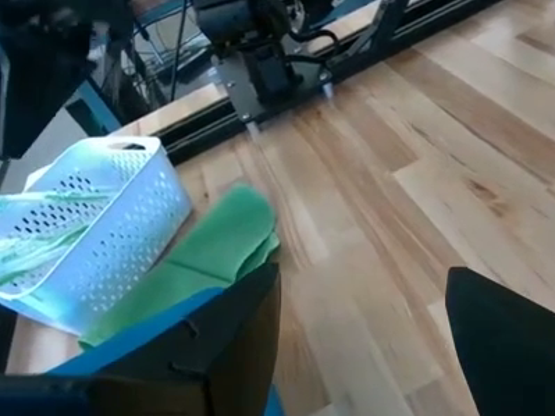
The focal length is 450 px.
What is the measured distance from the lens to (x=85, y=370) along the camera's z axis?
1.053 ft

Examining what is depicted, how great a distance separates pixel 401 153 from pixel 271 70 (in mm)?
205

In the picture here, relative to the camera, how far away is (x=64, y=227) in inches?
20.41

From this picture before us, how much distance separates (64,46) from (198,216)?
23.6 centimetres

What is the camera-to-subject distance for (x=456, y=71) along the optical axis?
1.638 ft

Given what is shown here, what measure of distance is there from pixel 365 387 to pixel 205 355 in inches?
10.06

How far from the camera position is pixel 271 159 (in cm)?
52.0

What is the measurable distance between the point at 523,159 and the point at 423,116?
0.12 meters

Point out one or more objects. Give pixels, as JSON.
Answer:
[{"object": "white mesh basket", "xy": [106, 233]}]

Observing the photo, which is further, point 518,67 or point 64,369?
point 518,67

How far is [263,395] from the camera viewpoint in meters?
0.09

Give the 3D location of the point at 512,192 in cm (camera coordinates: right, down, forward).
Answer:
(19.2, -1.3, 35.0)

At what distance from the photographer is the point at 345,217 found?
40.7 centimetres

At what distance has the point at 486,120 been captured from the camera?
1.387 feet

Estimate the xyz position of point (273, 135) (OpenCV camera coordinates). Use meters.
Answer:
(-0.003, -0.088, 0.555)

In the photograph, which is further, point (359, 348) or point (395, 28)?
point (395, 28)

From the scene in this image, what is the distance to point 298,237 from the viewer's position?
41.4 centimetres

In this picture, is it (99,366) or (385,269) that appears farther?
(385,269)
